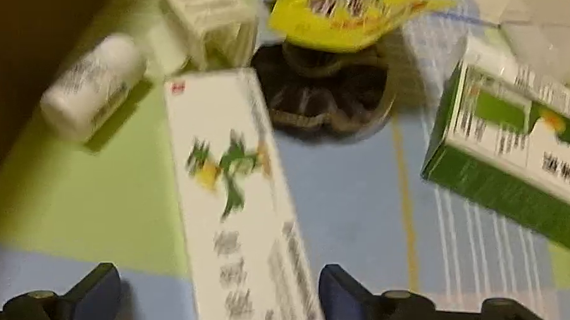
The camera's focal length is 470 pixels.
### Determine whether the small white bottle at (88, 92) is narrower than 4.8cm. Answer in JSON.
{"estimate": true}

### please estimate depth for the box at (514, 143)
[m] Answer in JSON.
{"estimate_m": 0.174}

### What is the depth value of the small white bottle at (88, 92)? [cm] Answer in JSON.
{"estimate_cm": 18.6}

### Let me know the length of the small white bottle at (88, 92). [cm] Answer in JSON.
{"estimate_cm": 5.1}

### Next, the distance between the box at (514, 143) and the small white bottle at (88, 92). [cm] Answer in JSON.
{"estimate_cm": 18.0}

